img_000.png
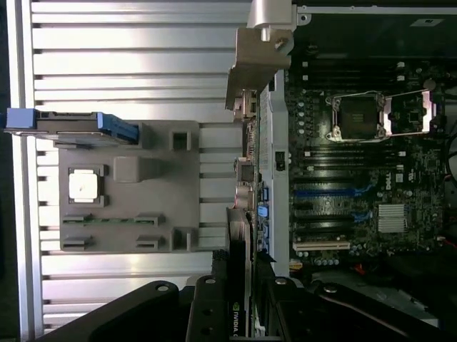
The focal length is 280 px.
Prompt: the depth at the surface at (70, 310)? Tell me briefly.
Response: That's 45.0 cm.

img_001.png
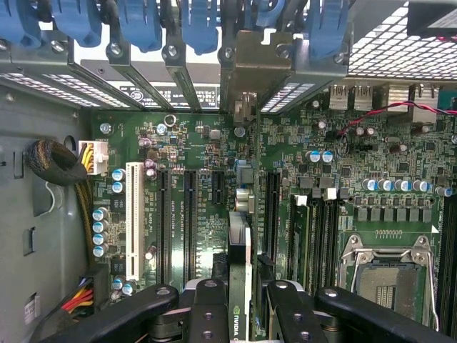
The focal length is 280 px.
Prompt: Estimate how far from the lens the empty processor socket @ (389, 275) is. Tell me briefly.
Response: 22.2 cm, roughly.

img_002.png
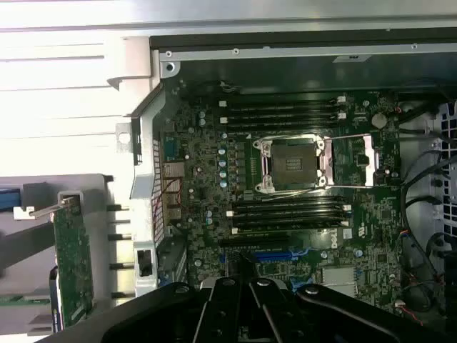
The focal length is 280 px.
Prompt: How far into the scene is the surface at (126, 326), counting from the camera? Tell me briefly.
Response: Its depth is about 8.0 cm.

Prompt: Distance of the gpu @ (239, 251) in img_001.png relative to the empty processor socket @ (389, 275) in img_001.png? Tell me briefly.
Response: 16.1 cm

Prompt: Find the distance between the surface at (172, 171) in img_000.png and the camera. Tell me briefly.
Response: About 44.4 cm.

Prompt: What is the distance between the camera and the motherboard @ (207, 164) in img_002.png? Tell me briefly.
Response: Approximately 35.8 cm.

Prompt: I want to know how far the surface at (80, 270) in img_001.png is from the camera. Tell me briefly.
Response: 20.6 cm or so.

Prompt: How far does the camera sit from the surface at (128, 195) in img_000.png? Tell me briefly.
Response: It's roughly 44.2 cm from the lens.

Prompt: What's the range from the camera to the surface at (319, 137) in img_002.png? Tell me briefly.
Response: Roughly 35.9 cm.

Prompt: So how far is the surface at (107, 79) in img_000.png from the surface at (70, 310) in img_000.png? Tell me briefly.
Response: 37.8 cm

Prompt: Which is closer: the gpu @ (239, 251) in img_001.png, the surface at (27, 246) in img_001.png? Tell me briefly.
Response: Going with the gpu @ (239, 251) in img_001.png.

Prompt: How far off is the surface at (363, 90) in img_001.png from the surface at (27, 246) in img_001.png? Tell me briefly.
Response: Roughly 23.2 cm.

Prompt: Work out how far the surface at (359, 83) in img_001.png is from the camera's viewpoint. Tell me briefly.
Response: Close to 18.6 cm.

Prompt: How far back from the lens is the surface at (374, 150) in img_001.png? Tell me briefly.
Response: The surface at (374, 150) in img_001.png sits about 21.5 cm away.

